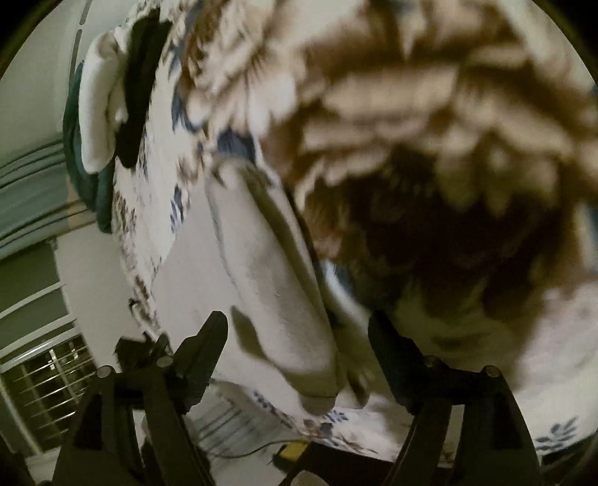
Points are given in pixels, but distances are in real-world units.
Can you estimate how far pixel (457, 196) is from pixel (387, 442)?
Roughly 23.3 cm
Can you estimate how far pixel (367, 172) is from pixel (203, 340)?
Roughly 9.9 cm
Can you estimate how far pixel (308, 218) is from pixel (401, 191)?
Roughly 5.0 cm
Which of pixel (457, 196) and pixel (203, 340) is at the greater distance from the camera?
Pixel (203, 340)
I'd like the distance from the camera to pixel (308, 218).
Roughly 11.6 cm
